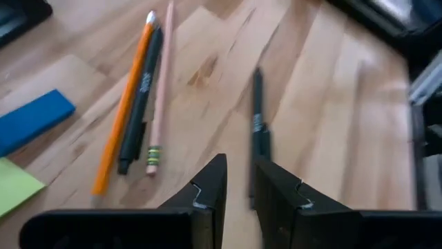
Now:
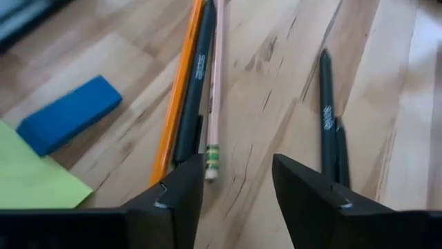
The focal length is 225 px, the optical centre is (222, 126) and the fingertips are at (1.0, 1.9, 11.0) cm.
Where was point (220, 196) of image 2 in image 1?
[159, 188]
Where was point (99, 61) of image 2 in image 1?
[55, 78]
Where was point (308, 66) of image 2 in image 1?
[244, 81]
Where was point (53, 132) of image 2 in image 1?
[10, 137]
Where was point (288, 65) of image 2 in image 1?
[226, 80]
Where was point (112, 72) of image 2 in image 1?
[67, 87]
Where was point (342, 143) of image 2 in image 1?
[267, 143]
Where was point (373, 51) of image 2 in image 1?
[303, 69]
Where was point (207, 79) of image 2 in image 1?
[152, 93]
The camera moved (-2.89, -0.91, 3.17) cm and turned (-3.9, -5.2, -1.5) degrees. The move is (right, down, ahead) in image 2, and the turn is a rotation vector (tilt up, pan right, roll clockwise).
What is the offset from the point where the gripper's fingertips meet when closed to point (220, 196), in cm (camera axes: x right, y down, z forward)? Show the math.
Match in image 1: (159, 188)
Lens distortion: small
Without the rotation = (159, 188) rotated by (3.9, 5.2, 1.5) degrees = (180, 169)
Disparity in x = 180 − 220 = -40 px
Pixels from centre = 180 − 222 = -42 px
Depth = (focal length × move right − pixels from centre × move ahead) ÷ disparity = (225 × (-2.89) − (-42) × 3.17) ÷ (-40) = (-650.25 − (-133.14)) ÷ (-40) = -517.11 ÷ (-40) = 12.9 cm
Right of the camera = (x − centre x) × depth ÷ focal length = (220 − 222) × 12.9 ÷ 225 = -0.1 cm
Down from the camera = (y − centre y) × depth ÷ focal length = (196 − 126) × 12.9 ÷ 225 = 4.0 cm
From the fingertips = (right, down, depth) − fingertips = (-0.1, 4.0, 12.9) − (1.0, 1.9, 11.0) = (-1.1, 2.1, 1.9) cm
If I closed now, would that point be between the fingertips? no
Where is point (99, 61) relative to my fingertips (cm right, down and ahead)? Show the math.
Match in image 1: (55, 78)
Lens distortion: small, but the point shifts too little to triangulate reliably
Depth by eye ≈ 13.9 cm
Right of the camera = (x − centre x) × depth ÷ focal length = (99 − 222) × 13.9 ÷ 225 = -7.6 cm
Down from the camera = (y − centre y) × depth ÷ focal length = (61 − 126) × 13.9 ÷ 225 = -4.0 cm
From the fingertips = (right, down, depth) − fingertips = (-7.6, -4.0, 13.9) − (1.0, 1.9, 11.0) = (-8.6, -5.9, 2.9) cm
If I closed now, would that point be between the fingertips? no
